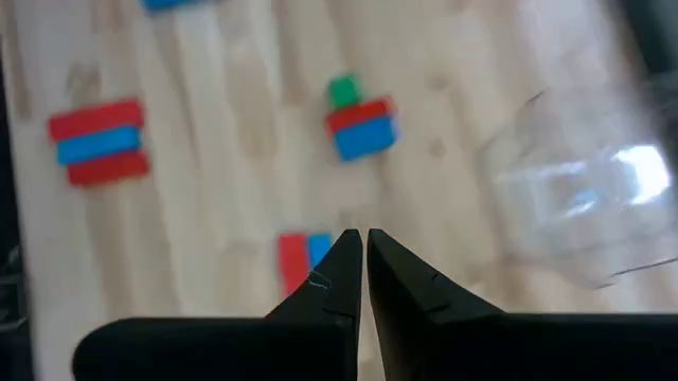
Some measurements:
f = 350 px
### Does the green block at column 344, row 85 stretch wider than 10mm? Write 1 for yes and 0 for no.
1

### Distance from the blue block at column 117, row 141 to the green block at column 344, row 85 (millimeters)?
Roughly 240mm

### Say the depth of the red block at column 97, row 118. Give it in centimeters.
Roughly 34.9cm

